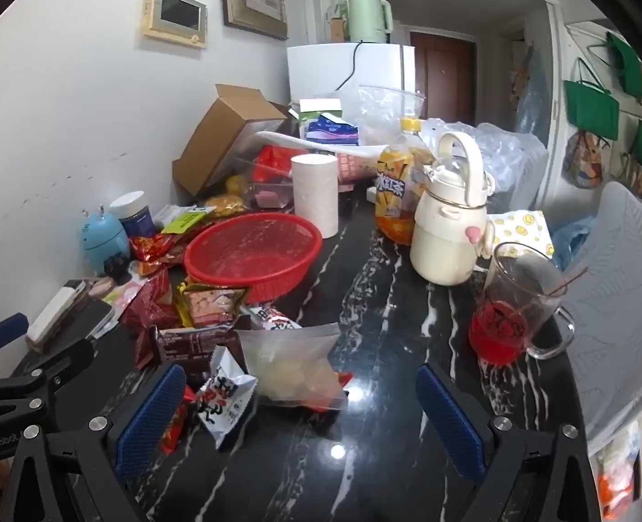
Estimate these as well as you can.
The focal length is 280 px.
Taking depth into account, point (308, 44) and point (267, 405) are 71.5 inches apart.
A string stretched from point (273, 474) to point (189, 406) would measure 4.1 inches.
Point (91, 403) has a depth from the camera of 7.8 inches.
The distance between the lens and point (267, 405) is 8.8 inches.
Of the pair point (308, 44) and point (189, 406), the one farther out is point (308, 44).
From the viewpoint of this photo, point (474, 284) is 14.2 inches away.
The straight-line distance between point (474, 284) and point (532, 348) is 6.0 inches.
